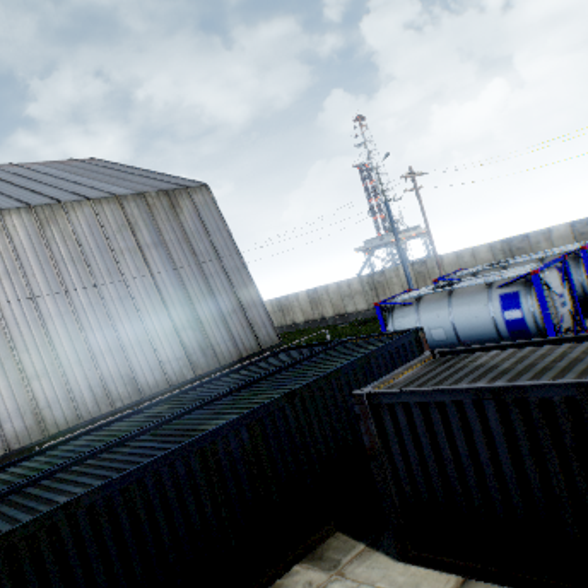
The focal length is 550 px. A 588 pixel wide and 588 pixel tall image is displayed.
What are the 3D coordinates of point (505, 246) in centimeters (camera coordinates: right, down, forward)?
(1360, -302, 3782)

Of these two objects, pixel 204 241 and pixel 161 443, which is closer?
pixel 161 443

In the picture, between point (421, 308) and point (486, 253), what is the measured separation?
1729cm

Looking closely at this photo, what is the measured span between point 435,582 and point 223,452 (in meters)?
3.93

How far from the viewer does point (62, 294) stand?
72.8ft

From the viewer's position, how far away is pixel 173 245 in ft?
88.5

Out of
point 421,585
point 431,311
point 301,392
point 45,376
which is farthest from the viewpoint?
point 431,311

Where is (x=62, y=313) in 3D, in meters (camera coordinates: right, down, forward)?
(-9.72, 0.85, 21.87)

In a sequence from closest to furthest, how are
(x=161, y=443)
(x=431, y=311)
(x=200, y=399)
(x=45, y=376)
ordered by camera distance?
(x=161, y=443)
(x=200, y=399)
(x=45, y=376)
(x=431, y=311)

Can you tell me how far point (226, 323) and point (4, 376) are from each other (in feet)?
35.5

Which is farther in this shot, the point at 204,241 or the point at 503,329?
the point at 204,241

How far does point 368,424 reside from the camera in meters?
9.36

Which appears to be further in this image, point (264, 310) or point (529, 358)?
point (264, 310)

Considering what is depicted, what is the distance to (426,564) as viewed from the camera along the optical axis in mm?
9271

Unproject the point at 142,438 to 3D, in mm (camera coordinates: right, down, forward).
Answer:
(-3121, 2965, 10851)

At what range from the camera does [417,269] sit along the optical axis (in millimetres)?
42363

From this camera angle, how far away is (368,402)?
9.31 m

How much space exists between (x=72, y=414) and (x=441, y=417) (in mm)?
16470

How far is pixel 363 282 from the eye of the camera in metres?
45.9

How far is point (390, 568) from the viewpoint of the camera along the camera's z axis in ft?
31.1

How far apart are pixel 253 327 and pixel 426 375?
18775 mm

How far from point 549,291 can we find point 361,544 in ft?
45.0

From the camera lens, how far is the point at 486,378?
28.4ft
